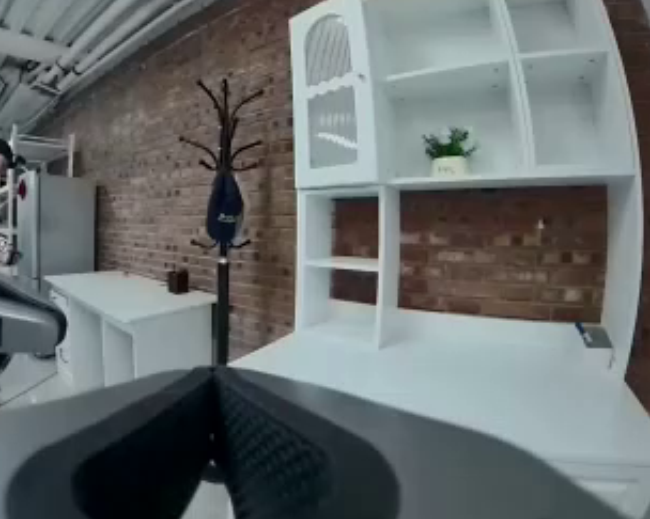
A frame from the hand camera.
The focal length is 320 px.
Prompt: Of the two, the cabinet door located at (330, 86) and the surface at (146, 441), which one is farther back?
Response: The cabinet door located at (330, 86).

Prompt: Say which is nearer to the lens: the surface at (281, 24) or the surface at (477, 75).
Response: The surface at (477, 75).

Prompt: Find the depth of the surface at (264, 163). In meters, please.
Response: About 1.5 m.

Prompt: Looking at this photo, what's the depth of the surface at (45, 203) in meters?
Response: About 1.8 m.

